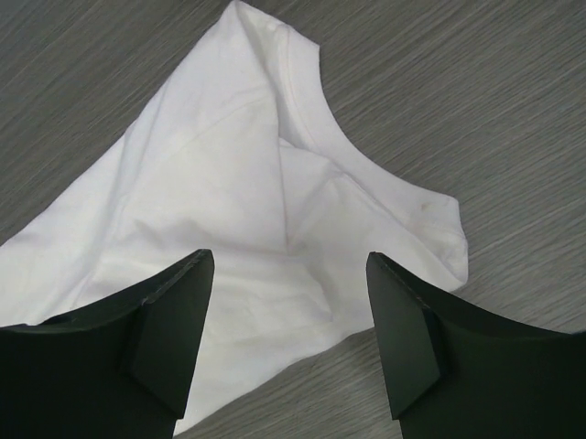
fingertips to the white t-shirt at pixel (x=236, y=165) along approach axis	4.9 in
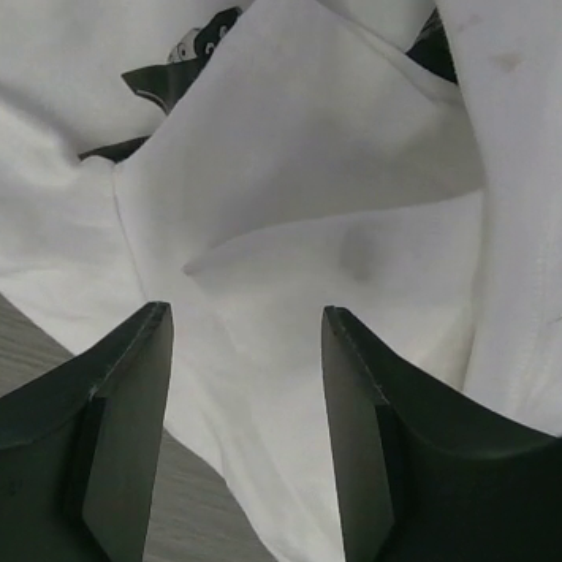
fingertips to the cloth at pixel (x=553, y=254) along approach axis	0.7 in
